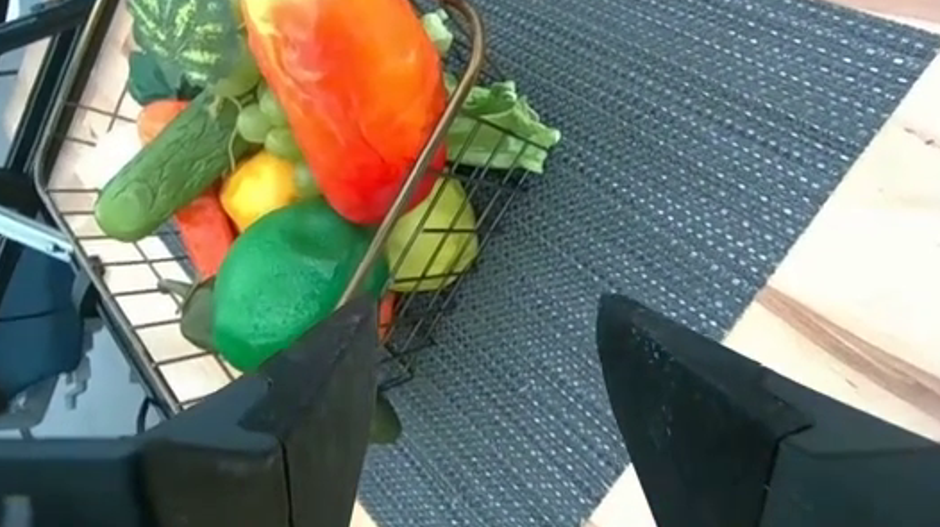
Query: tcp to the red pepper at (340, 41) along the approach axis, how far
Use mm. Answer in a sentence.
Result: The axial distance from the jaws to the red pepper at (340, 41) is 95mm.
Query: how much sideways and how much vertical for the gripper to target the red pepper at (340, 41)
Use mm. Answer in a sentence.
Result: Aligning the claw with the red pepper at (340, 41) in the gripper's frame takes 41mm left and 43mm up.
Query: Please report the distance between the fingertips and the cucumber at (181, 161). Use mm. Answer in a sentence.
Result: The separation between the fingertips and the cucumber at (181, 161) measures 212mm.
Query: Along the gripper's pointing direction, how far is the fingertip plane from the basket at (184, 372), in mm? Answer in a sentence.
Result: Looking down the gripper's axis, the fingertips are behind the basket at (184, 372) by 307mm.
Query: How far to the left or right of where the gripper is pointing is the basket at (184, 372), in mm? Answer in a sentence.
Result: The lateral offset of the basket at (184, 372) from the gripper fingertips is 219mm left.
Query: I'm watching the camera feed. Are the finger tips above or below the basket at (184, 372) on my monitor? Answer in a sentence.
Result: In the picture, the finger tips are above the basket at (184, 372).
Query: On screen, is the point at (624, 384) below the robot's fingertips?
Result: Yes.
